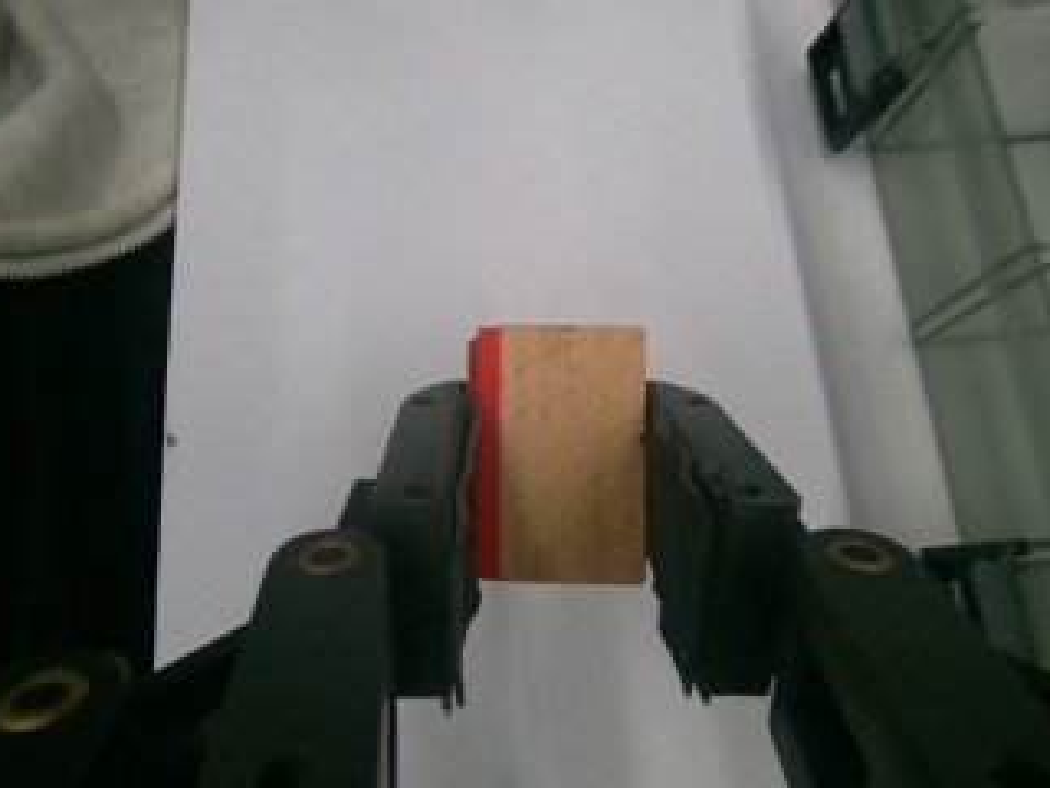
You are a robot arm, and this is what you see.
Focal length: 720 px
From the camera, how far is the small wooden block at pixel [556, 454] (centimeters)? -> Roughly 8.2 cm from the viewpoint.
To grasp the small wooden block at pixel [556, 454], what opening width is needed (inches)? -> roughly 0.8 in
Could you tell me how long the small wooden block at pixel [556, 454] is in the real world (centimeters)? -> Roughly 3.0 cm at its longest.
